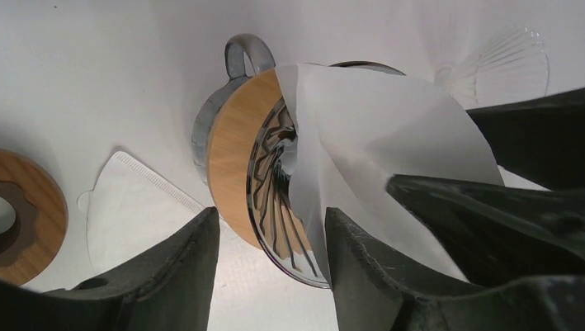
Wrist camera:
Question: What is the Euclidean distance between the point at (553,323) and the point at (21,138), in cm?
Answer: 30.3 cm or so.

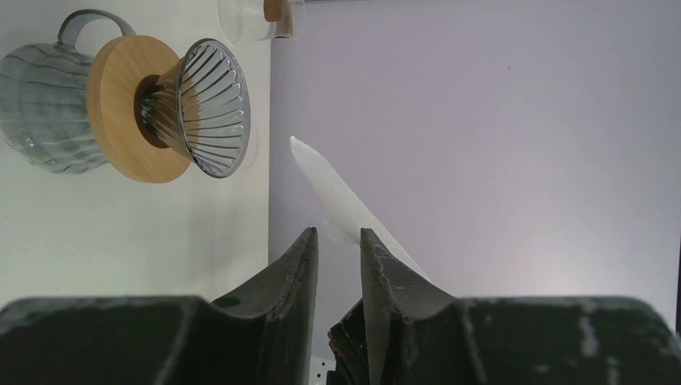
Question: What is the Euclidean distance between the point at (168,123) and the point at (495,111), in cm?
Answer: 74.0 cm or so.

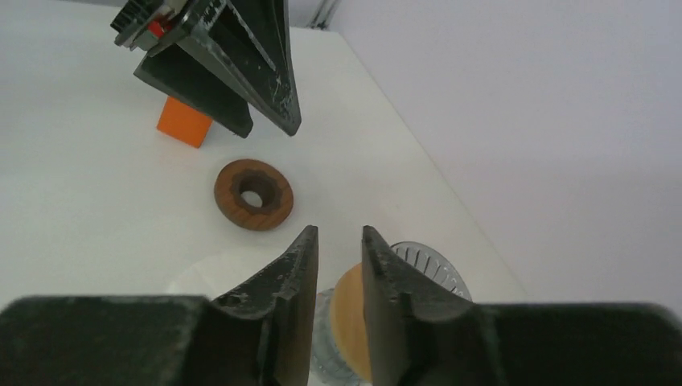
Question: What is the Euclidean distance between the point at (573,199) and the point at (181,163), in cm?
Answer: 59.2 cm or so.

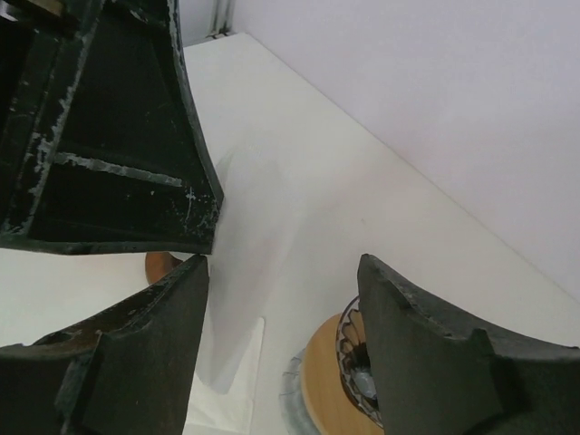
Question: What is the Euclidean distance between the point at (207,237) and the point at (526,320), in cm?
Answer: 55.3 cm or so.

